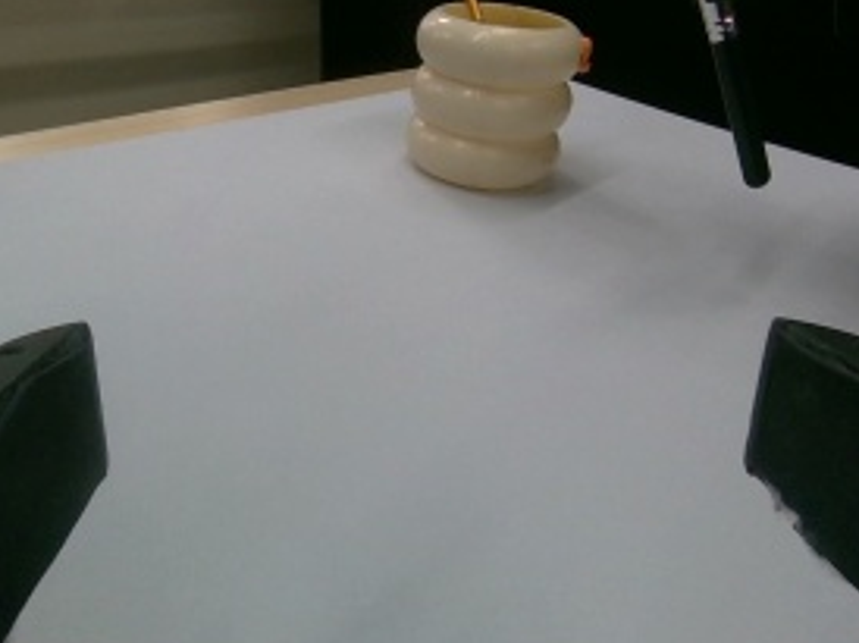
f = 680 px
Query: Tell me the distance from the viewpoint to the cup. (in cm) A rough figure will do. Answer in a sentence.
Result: The cup appears at a camera distance of 40 centimeters.
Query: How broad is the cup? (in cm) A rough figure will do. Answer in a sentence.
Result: A grasp on the cup requires a jaw opening of about 9 centimeters.
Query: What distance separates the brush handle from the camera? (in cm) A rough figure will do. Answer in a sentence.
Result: The camera's distance to the brush handle comes out to 31 centimeters.
